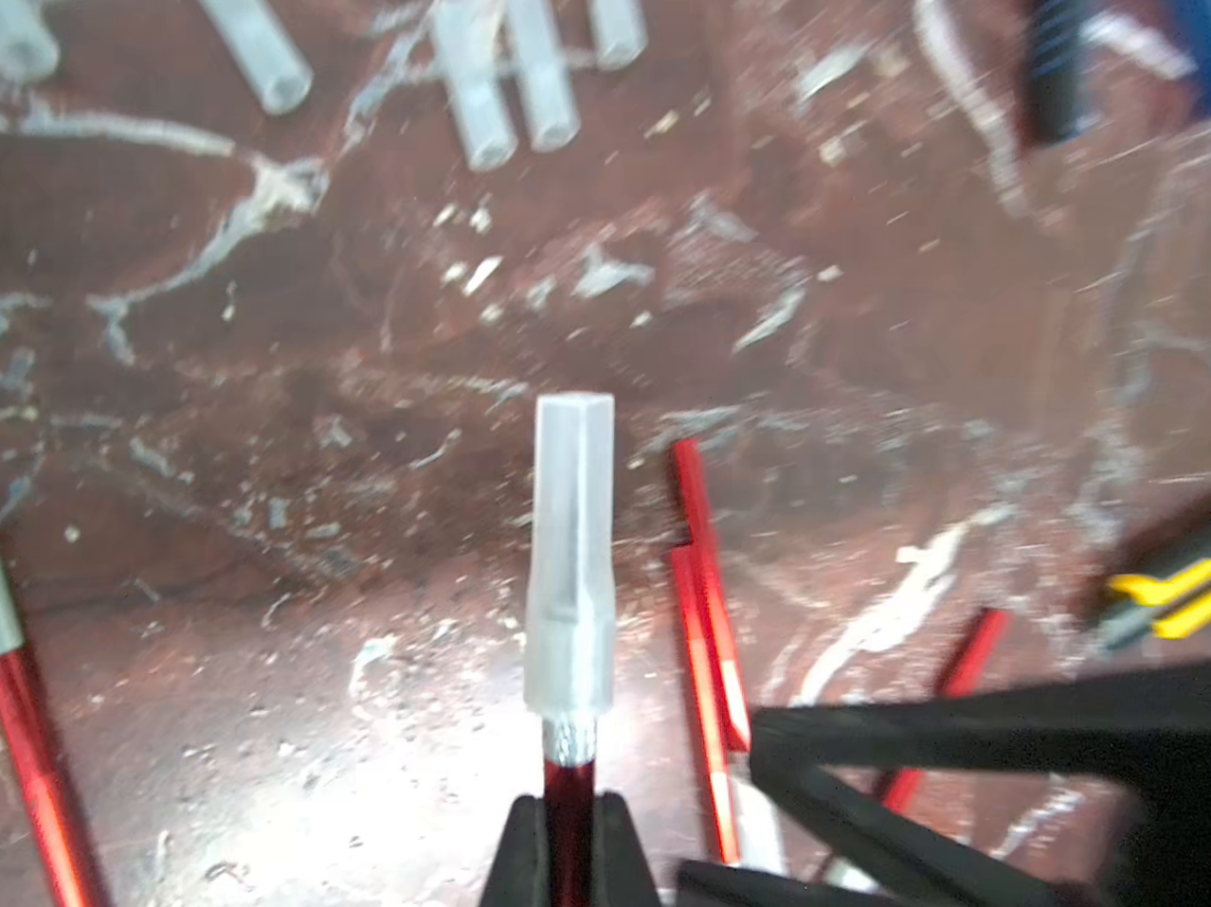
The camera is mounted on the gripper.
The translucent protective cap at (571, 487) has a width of 1 cm.
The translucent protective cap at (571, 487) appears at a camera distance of 8 cm.
